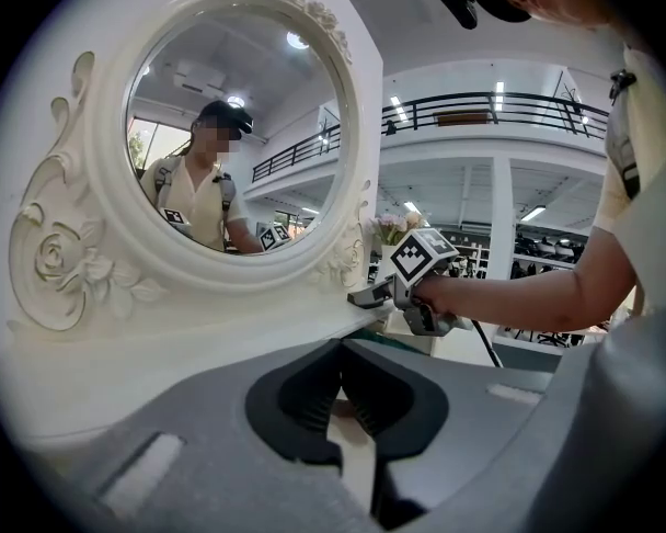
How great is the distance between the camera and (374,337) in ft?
0.869

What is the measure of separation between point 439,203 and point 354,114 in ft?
13.961

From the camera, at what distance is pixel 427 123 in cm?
186.7

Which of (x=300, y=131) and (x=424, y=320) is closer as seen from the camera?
(x=424, y=320)

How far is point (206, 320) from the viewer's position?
19.1 cm

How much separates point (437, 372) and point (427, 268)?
18.0 centimetres

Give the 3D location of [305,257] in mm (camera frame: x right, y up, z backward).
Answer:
(-51, 17, -298)

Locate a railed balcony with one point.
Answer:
[489,104]

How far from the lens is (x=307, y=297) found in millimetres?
335

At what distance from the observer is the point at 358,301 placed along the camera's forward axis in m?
0.335

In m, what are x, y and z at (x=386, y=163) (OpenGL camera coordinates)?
(0.846, 1.640, -2.297)

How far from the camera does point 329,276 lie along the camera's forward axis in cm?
38.3

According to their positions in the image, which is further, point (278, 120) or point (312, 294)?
point (278, 120)

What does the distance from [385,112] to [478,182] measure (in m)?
2.199

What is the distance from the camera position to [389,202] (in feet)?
13.487

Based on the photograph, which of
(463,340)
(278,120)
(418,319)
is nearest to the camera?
(418,319)

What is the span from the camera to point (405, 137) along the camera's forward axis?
1952 millimetres

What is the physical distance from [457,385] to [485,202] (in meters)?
4.434
